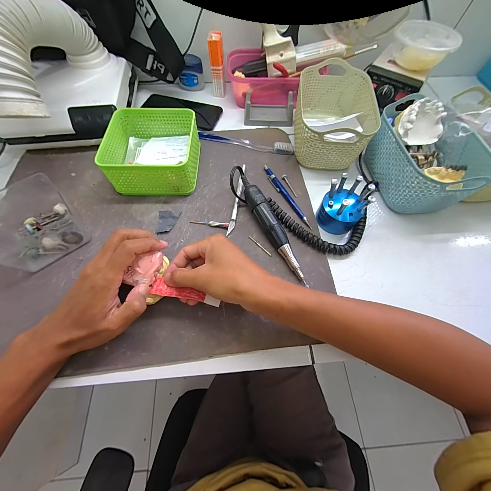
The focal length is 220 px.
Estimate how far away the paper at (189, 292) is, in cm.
25.4
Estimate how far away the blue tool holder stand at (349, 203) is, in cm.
31.5
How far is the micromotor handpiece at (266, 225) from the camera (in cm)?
31.5
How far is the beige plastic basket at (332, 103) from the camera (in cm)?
38.3
